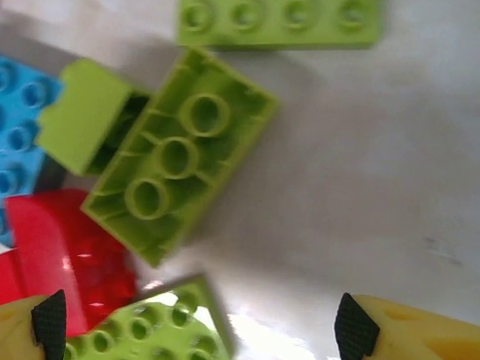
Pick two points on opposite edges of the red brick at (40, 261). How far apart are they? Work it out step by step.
Actual size: about 4.6 cm
Endpoints: (7, 214), (89, 329)
Apparent size = sqrt((89 - 7)^2 + (329 - 214)^2) = 141 px
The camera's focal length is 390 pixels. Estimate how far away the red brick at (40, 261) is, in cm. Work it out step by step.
Distance = focal length * actual size / apparent size = 390 * 4.6 / 141 = 12.7 cm
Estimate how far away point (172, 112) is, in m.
0.125
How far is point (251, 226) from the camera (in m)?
0.137
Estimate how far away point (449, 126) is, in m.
0.120
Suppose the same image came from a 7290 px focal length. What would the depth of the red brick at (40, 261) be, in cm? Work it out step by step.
Distance = focal length * actual size / apparent size = 7290 * 4.6 / 141 = 237.8 cm
